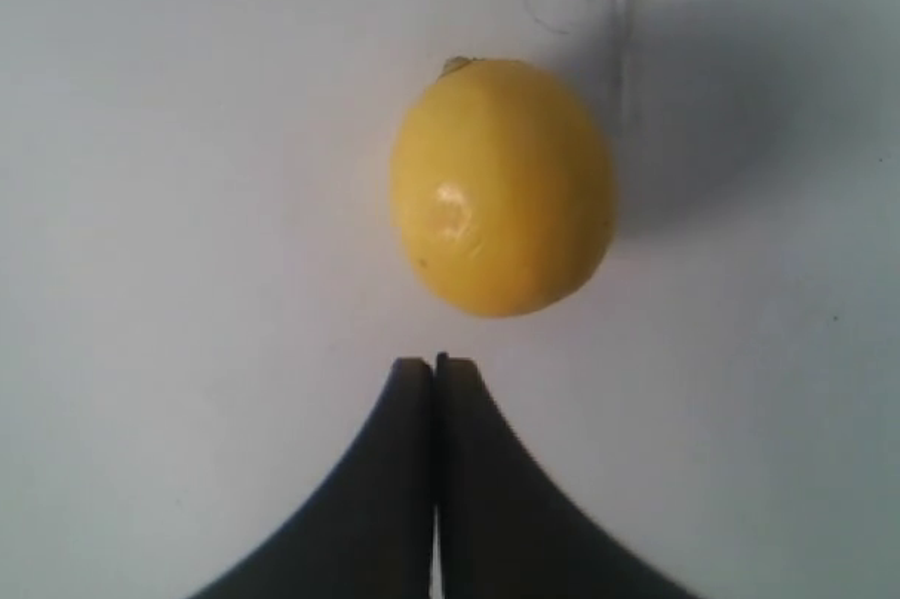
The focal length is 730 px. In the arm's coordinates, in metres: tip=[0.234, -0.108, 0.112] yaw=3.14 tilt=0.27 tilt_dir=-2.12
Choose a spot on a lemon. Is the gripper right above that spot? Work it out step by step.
Lemon: pixel (503, 197)
Where the gripper would land: (380, 282)
Gap right in the picture ~ 0.023 m
Gap up in the picture ~ 0.030 m
Picture right, in the arm's axes = (cos(yaw), sin(yaw)) = (cos(3.14), sin(3.14)) = (-1.000, 0.002)
Picture up, in the arm's axes = (-sin(yaw), cos(yaw)) = (-0.002, -1.000)
Move = gap right * picture right + gap up * picture up = 0.023 * (-1.000, 0.002) + 0.030 * (-0.002, -1.000) = (-0.023, -0.030) m
Target = tip + move = (0.234, -0.108) + (-0.023, -0.030) = (0.211, -0.138) m
Length of the move = sqrt((-0.023)**2 + (-0.030)**2) = 0.038 m
Lined up (within 0.02 m)? 0.038 >= 0.02, so no
